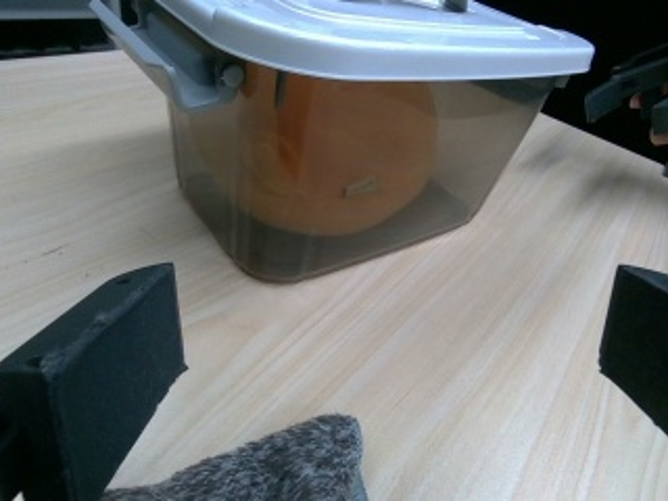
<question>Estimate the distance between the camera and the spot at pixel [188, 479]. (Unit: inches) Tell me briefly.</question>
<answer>Its depth is about 5.8 inches.</answer>
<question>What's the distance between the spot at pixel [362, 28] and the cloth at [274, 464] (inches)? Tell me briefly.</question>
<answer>Roughly 6.3 inches.</answer>
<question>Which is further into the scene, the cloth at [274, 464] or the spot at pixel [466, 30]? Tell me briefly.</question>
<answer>I think the spot at pixel [466, 30].</answer>
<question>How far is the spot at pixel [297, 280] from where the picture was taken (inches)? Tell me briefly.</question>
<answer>I'd say 9.9 inches.</answer>
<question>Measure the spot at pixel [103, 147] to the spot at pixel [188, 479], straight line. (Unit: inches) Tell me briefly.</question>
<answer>Roughly 10.1 inches.</answer>
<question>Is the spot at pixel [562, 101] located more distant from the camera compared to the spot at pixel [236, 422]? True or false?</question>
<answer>True.</answer>
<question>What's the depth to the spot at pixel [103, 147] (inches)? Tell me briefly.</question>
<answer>About 12.7 inches.</answer>
